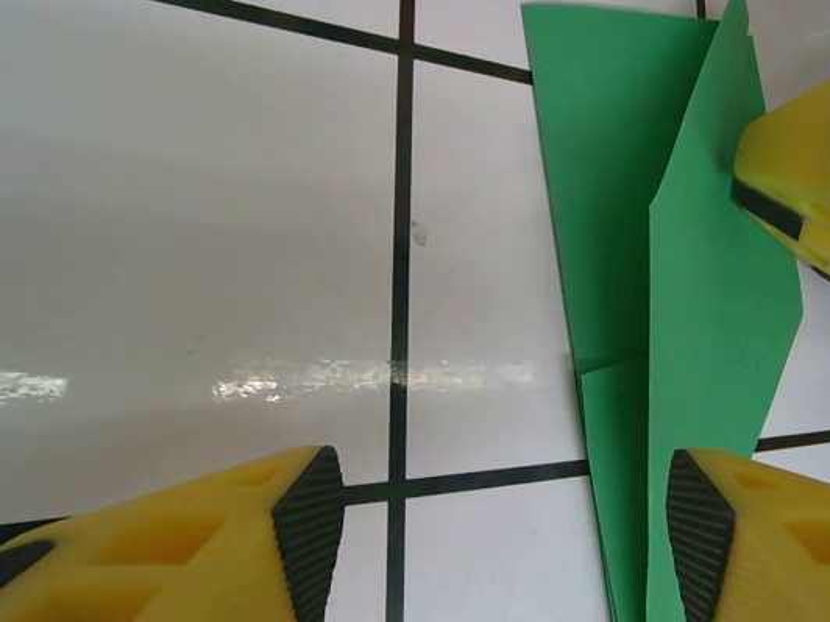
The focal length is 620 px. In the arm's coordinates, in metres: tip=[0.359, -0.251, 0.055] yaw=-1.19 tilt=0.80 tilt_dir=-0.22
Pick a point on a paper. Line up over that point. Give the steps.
Paper: at (618, 75)
Going straight down, the gripper lands at: (396, 441)
Error right in the image ≈ 0.063 m
Error up in the image ≈ 0.098 m
Image right, in the arm's axes = (cos(yaw), sin(yaw)) = (cos(-1.19), sin(-1.19)) = (0.372, -0.928)
Image up, in the arm's axes = (-sin(yaw), cos(yaw)) = (0.928, 0.372)
Move = error right · image right + error up · image up = 0.063 · (0.372, -0.928) + 0.098 · (0.928, 0.372) = (0.114, -0.022) m
Goal = tip + move = (0.359, -0.251) + (0.114, -0.022) = (0.473, -0.273) m
Length of the move = √(0.114² + (-0.022)²) = 0.116 m
Lined up before moving (within 0.02 m)? 0.116 ≥ 0.02, so no
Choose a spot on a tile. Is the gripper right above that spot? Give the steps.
Tile: at (490, 364)
Going straight down, the gripper lands at: (396, 441)
Error right in the image ≈ 0.023 m
Error up in the image ≈ 0.017 m
Image right, in the arm's axes = (cos(yaw), sin(yaw)) = (cos(-1.19), sin(-1.19)) = (0.372, -0.928)
Image up, in the arm's axes = (-sin(yaw), cos(yaw)) = (0.928, 0.372)
Move = error right · image right + error up · image up = 0.023 · (0.372, -0.928) + 0.017 · (0.928, 0.372) = (0.024, -0.015) m
Goal = tip + move = (0.359, -0.251) + (0.024, -0.015) = (0.383, -0.266) m
Length of the move = √(0.024² + (-0.015)²) = 0.028 m
Lined up (within 0.02 m)? 0.028 ≥ 0.02, so no
